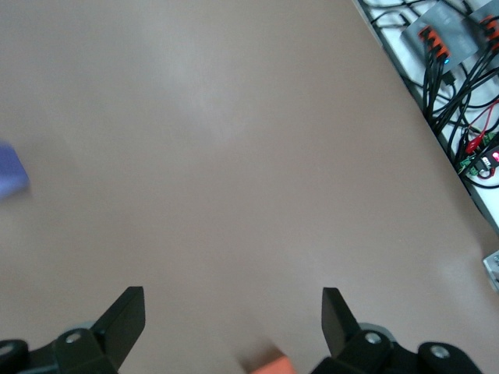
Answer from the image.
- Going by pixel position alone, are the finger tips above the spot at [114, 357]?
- yes
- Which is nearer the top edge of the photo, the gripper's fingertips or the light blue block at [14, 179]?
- the light blue block at [14, 179]
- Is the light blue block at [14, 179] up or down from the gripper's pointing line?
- up
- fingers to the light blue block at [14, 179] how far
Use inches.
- 17.4 in
